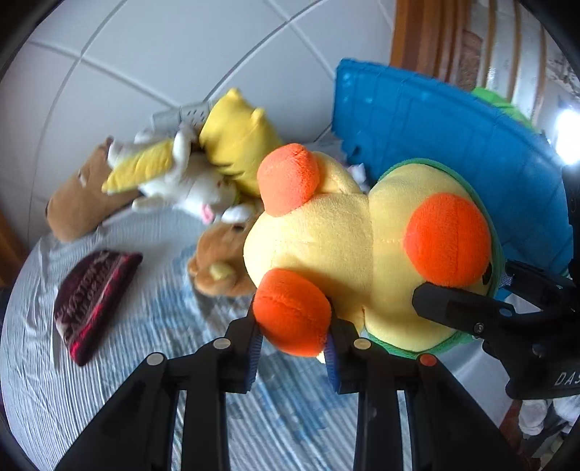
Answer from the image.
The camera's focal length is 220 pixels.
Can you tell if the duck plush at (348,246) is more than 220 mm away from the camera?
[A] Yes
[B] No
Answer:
[B]
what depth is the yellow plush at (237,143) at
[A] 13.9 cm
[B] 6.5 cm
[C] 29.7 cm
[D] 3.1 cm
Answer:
[C]
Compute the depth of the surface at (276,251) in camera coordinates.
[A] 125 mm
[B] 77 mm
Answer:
[A]
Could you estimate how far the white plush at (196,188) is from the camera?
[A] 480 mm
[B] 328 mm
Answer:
[B]
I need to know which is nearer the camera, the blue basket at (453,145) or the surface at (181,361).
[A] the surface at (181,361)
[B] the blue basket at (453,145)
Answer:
[A]
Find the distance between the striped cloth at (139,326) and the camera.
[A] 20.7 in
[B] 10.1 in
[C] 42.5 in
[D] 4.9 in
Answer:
[B]
